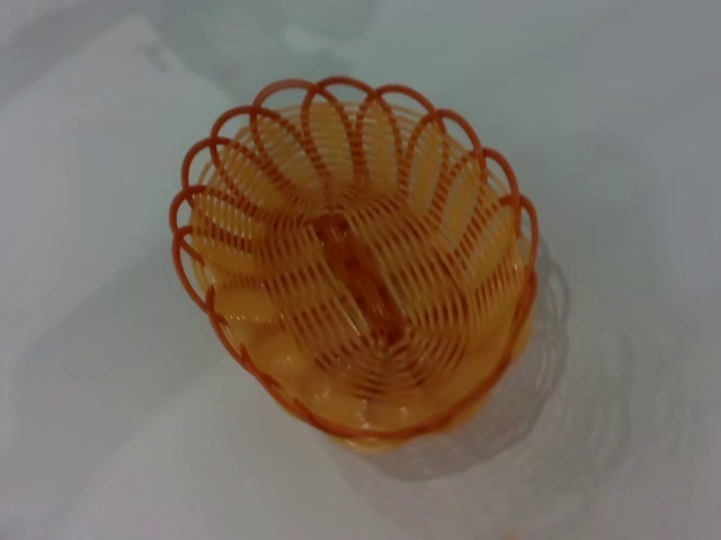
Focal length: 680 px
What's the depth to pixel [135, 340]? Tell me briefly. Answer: Approximately 33.8 cm.
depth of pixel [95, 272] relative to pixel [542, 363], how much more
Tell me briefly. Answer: by 7.1 cm
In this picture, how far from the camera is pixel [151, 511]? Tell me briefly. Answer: 28.4 cm.
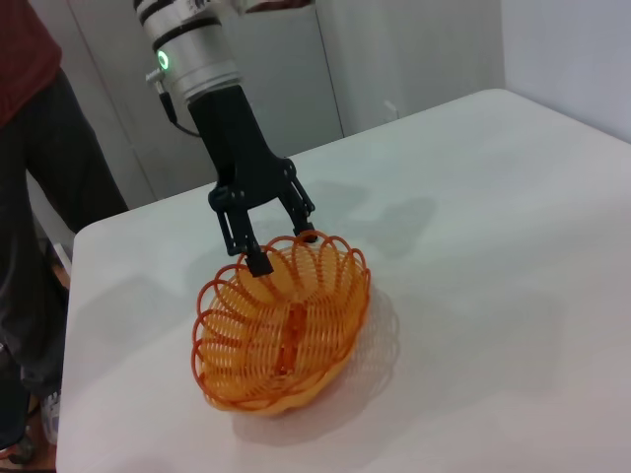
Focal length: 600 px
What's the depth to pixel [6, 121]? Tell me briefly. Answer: Approximately 116.3 cm.
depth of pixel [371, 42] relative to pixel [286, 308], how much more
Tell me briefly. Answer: by 111.5 cm
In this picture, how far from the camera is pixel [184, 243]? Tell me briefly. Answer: 68.1 cm.
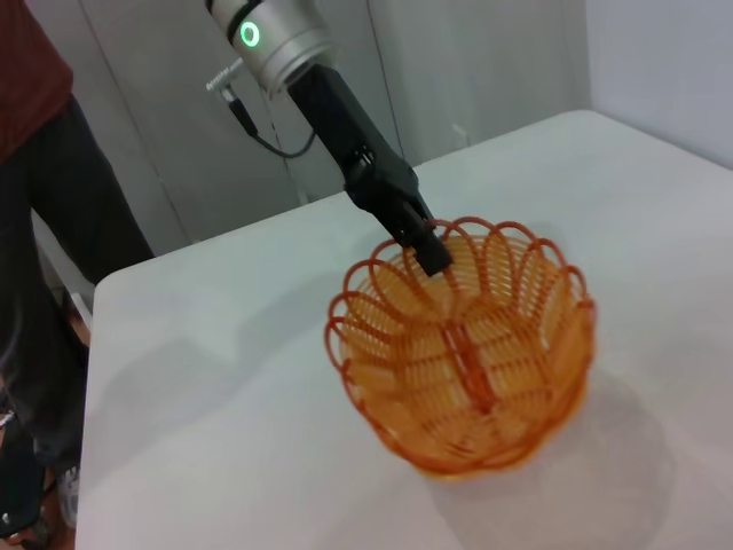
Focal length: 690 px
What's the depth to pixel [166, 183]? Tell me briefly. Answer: Approximately 204.1 cm.
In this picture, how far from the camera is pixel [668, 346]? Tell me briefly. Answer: 49.4 cm.
